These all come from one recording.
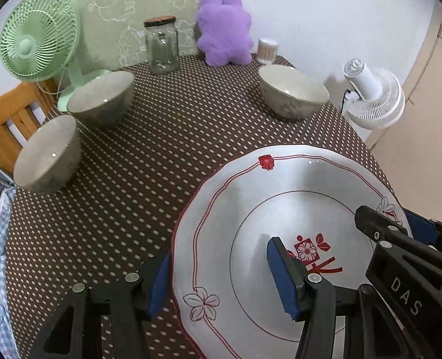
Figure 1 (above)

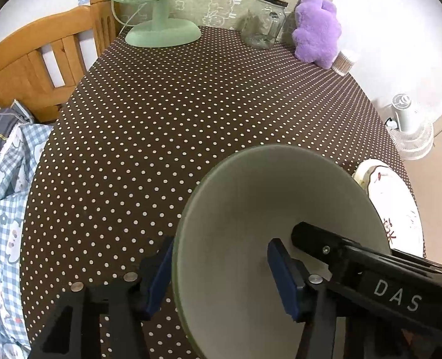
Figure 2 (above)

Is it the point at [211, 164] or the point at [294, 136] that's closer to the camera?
The point at [211, 164].
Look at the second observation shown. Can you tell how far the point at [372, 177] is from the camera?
Approx. 175 millimeters.
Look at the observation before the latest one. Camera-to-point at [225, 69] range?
Approx. 411 millimeters.
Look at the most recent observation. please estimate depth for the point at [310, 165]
Approx. 108 millimeters.
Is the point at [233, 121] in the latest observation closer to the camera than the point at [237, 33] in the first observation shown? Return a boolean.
True
